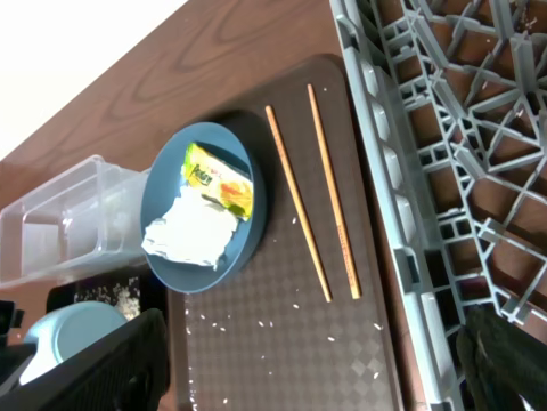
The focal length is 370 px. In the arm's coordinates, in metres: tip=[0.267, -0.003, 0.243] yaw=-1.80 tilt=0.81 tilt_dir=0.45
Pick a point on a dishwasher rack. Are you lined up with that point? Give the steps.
Dishwasher rack: at (524, 101)
Going straight down, the gripper lands at: (475, 291)
Offset right in the image ≈ 0.047 m
Offset up in the image ≈ 0.146 m
Image right, in the arm's axes = (cos(yaw), sin(yaw)) = (cos(-1.80), sin(-1.80)) = (-0.227, -0.974)
Image up, in the arm's axes = (-sin(yaw), cos(yaw)) = (0.974, -0.227)
Move = offset right × image right + offset up × image up = 0.047 × (-0.227, -0.974) + 0.146 × (0.974, -0.227) = (0.132, -0.079) m
New position = tip + move = (0.267, -0.003) + (0.132, -0.079) = (0.399, -0.082) m
Length of the move = √(0.132² + (-0.079)²) = 0.154 m
Lined up (within 0.02 m)? 0.154 ≥ 0.02, so no
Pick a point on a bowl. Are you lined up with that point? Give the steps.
Bowl: at (188, 279)
Going straight down, the gripper lands at: (475, 291)
Offset right in the image ≈ -0.317 m
Offset up in the image ≈ 0.004 m
Image right, in the arm's axes = (cos(yaw), sin(yaw)) = (cos(-1.80), sin(-1.80)) = (-0.227, -0.974)
Image up, in the arm's axes = (-sin(yaw), cos(yaw)) = (0.974, -0.227)
Move = offset right × image right + offset up × image up = -0.317 × (-0.227, -0.974) + 0.004 × (0.974, -0.227) = (0.076, 0.308) m
New position = tip + move = (0.267, -0.003) + (0.076, 0.308) = (0.343, 0.305) m
Length of the move = √(0.076² + 0.308²) = 0.317 m
Lined up (within 0.02 m)? 0.317 ≥ 0.02, so no
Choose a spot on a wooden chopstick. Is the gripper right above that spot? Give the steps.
Wooden chopstick: at (312, 95)
Going straight down, the gripper lands at: (475, 291)
Offset right in the image ≈ -0.157 m
Offset up in the image ≈ 0.209 m
Image right, in the arm's axes = (cos(yaw), sin(yaw)) = (cos(-1.80), sin(-1.80)) = (-0.227, -0.974)
Image up, in the arm's axes = (-sin(yaw), cos(yaw)) = (0.974, -0.227)
Move = offset right × image right + offset up × image up = -0.157 × (-0.227, -0.974) + 0.209 × (0.974, -0.227) = (0.239, 0.105) m
New position = tip + move = (0.267, -0.003) + (0.239, 0.105) = (0.506, 0.102) m
Length of the move = √(0.239² + 0.105²) = 0.261 m
Lined up (within 0.02 m)? 0.261 ≥ 0.02, so no
